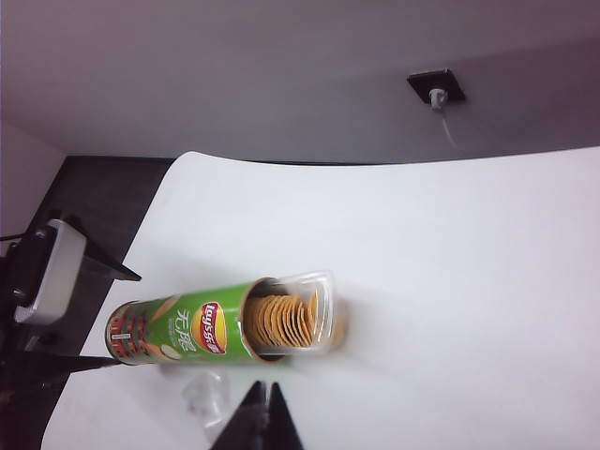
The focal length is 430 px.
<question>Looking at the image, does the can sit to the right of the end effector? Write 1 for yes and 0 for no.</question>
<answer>0</answer>
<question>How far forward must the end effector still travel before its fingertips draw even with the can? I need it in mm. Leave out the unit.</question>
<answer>188</answer>
